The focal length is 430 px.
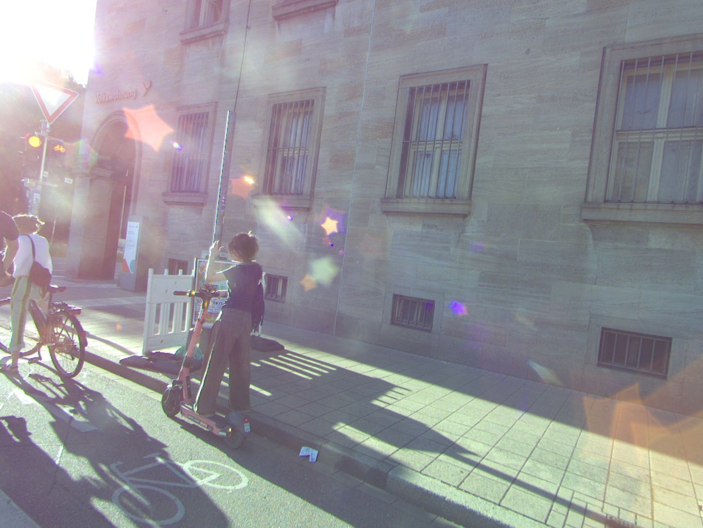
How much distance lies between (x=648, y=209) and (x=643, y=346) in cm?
177

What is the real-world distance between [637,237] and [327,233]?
526cm

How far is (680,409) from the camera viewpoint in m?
5.25

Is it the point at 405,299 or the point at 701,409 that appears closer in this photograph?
the point at 701,409

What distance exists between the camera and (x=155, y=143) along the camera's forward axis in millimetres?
12207

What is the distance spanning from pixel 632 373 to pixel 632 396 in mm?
305

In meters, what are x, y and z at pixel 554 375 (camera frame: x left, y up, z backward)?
(-2.96, -1.57, -6.14)

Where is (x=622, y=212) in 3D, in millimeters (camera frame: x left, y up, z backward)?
(-3691, 676, -5732)

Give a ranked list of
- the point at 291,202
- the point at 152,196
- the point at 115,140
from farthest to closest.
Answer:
the point at 115,140
the point at 152,196
the point at 291,202

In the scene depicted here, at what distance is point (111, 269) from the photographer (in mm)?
15002

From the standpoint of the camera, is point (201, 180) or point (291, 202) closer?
point (291, 202)

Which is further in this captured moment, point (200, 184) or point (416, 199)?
point (200, 184)

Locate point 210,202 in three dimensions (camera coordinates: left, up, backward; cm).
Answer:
(340, 143, -1074)

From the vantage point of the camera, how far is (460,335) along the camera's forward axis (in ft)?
22.9

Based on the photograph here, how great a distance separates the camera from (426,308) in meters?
7.49

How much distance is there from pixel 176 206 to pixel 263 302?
8.41 meters

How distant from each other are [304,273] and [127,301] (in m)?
4.58

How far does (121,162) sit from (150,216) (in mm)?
4134

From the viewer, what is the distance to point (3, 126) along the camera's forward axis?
36.1 meters

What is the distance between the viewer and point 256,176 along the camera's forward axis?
9.90 meters

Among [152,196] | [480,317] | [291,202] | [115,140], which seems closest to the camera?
[480,317]

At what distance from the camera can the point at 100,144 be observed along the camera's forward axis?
14033 millimetres

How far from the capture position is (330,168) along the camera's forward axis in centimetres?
879
